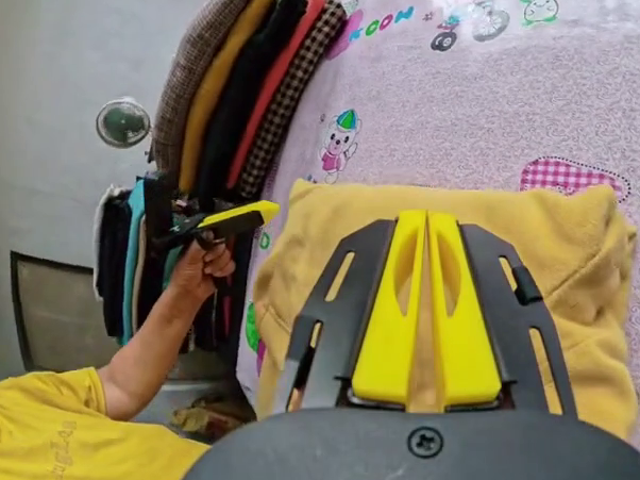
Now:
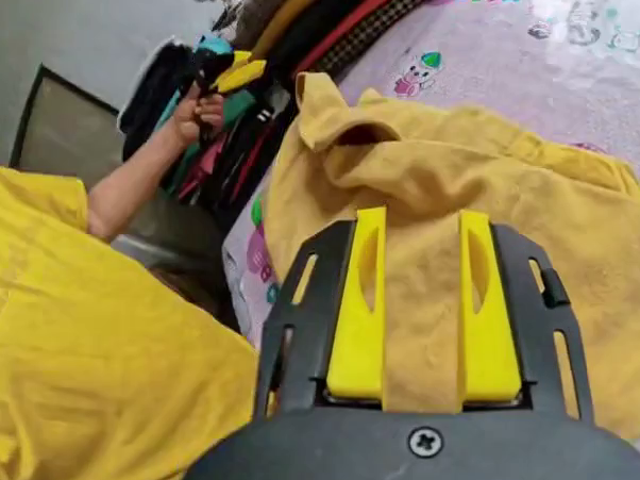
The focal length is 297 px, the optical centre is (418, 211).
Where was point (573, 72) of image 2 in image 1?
[496, 73]
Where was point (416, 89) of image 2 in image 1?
[342, 161]
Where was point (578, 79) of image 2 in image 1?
[505, 78]
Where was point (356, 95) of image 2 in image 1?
[289, 189]
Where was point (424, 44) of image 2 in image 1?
[336, 104]
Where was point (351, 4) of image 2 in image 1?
[252, 93]
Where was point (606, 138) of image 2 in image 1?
[564, 141]
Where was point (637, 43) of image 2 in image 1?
[554, 5]
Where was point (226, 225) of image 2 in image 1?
[232, 352]
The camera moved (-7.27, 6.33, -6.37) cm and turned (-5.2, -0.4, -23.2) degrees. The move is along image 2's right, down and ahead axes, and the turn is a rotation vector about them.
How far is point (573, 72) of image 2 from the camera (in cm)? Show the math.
Match in image 1: (496, 73)
Lens distortion: too large to triangulate
Depth by eye: about 39.6 cm
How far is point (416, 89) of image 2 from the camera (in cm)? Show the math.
Match in image 1: (342, 161)
Lens distortion: small
Corrected for the turn = (342, 161) rotated by (5.2, 0.4, 23.2) degrees = (374, 107)
Shift in x = 374 - 416 = -42 px
Pixels from centre = 374 - 418 = -44 px
Depth = (focal length * move right - pixels from centre * move ahead) / shift = (297 * (-7.27) - (-44) * (-6.37)) / (-42) = (-2159.19 - 280.28) / (-42) = -2439.47 / (-42) = 58.1 cm
